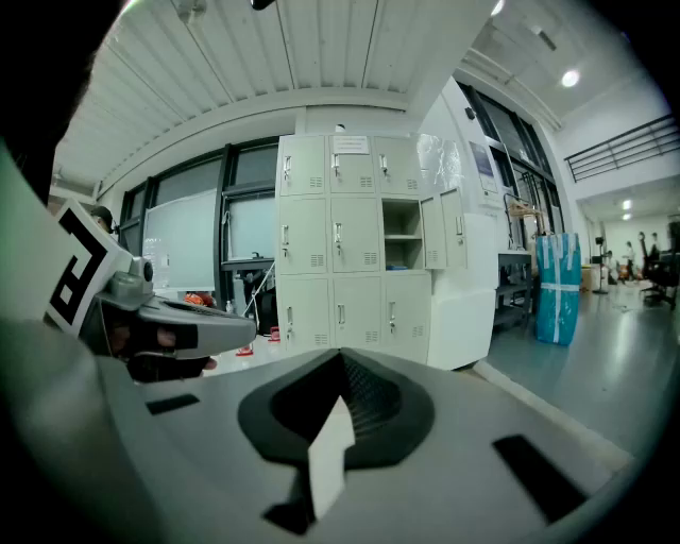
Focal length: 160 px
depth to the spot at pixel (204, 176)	1.51 meters
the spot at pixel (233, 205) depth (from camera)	1.54 meters
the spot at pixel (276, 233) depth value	0.84 meters
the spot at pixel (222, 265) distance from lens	1.48 meters
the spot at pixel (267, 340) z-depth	1.06 meters
